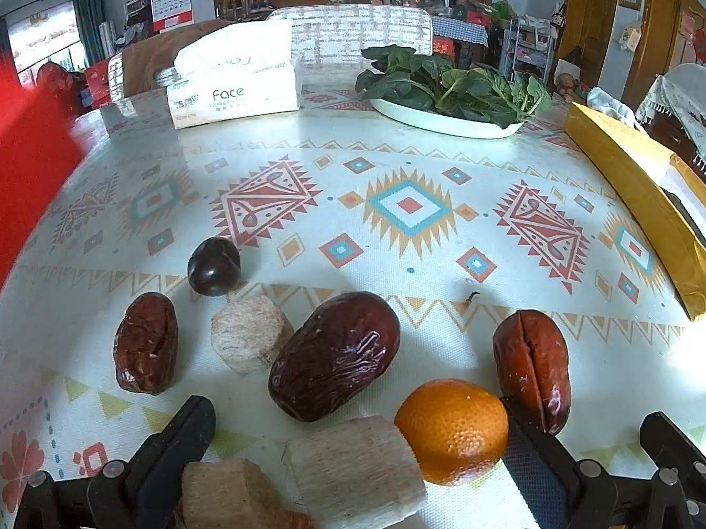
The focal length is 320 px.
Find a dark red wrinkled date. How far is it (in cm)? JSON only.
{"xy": [346, 345], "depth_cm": 10.1}
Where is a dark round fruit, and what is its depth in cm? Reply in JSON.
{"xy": [215, 262], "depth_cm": 13.1}
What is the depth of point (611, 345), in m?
0.128
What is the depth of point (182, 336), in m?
0.133
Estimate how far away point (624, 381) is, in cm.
11.6
